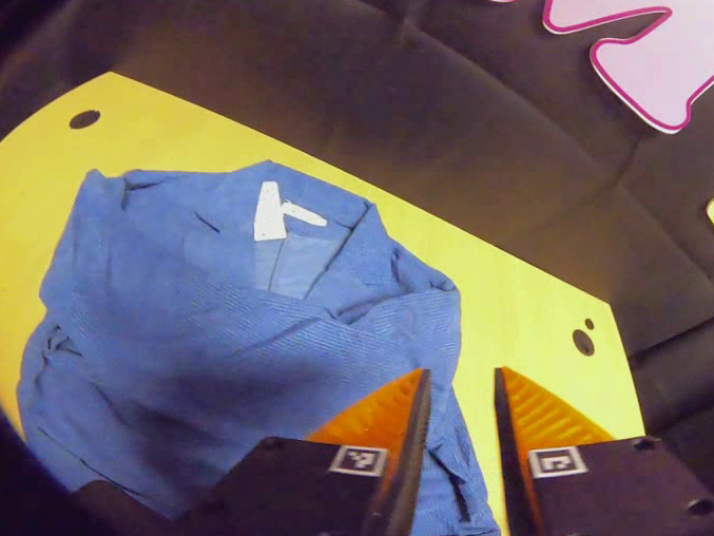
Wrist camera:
1. Please report the distance between the lens and the surface at <462, 361>.
Estimated at 35.1 centimeters.
2. Please report the distance between the lens and the surface at <269, 367>.
Estimated at 26.3 centimeters.
3. Please report the distance between the lens and the surface at <206, 377>.
Estimated at 24.2 centimeters.
